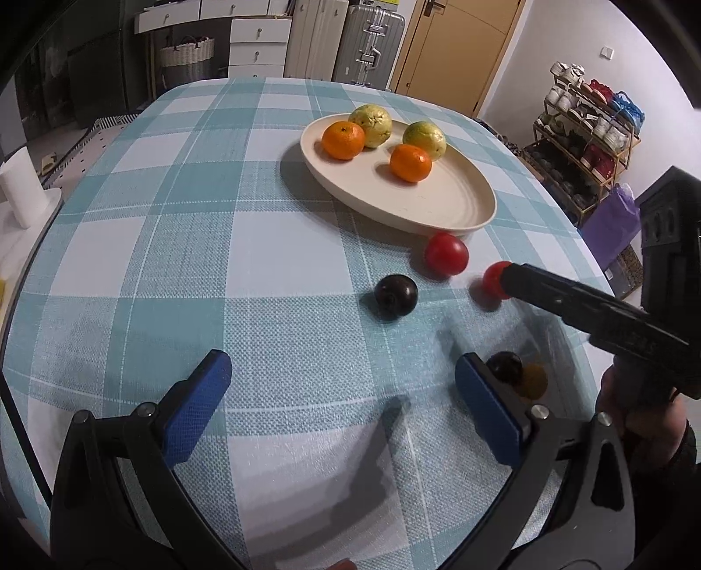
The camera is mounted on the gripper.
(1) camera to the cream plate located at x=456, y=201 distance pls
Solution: about 27.2 cm
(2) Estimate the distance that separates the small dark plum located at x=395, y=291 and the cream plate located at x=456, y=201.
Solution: about 16.9 cm
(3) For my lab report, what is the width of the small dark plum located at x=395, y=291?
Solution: about 2.8 cm
